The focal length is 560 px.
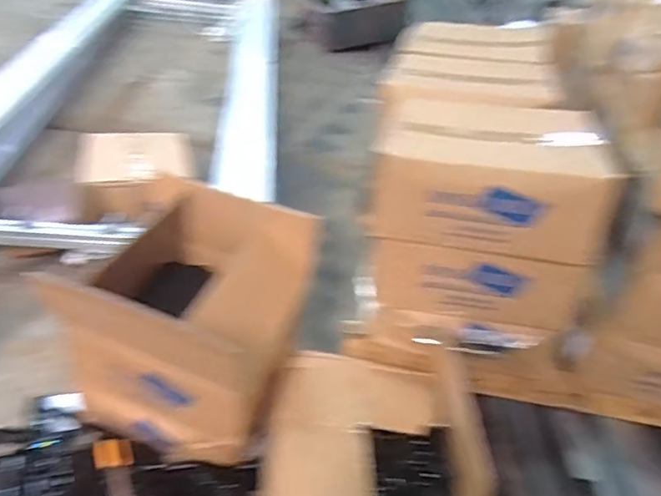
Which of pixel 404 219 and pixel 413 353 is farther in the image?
pixel 413 353

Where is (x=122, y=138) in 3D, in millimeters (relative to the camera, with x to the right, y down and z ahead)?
(-583, -307, 1515)

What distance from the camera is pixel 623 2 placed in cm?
116.4

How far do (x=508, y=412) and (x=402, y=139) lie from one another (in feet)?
1.874

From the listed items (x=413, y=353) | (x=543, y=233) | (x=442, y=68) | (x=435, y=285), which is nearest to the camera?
(x=543, y=233)

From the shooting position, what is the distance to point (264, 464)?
0.844 m

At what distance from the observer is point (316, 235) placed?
91.6 centimetres

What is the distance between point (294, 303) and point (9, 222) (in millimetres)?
707

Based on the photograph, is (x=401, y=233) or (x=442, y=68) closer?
(x=401, y=233)

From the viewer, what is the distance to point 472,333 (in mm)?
935

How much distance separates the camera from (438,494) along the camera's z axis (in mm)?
855

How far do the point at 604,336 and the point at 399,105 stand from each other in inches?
20.45

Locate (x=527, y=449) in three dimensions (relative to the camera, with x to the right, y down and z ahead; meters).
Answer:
(0.355, 0.366, 1.037)

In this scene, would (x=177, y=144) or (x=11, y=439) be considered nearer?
(x=11, y=439)

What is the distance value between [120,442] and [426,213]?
0.625 meters

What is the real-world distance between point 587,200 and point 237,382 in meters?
0.519

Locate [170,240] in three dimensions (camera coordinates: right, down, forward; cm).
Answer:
(-28.3, -1.3, 96.0)

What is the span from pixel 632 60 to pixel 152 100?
5.837 feet

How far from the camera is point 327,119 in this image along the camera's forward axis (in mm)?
2265

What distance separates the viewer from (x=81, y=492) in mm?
800

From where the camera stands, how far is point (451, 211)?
805 mm

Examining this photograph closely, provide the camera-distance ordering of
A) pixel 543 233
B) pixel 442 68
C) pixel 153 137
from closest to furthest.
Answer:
pixel 543 233 < pixel 442 68 < pixel 153 137

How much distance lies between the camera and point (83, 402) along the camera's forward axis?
3.223 ft
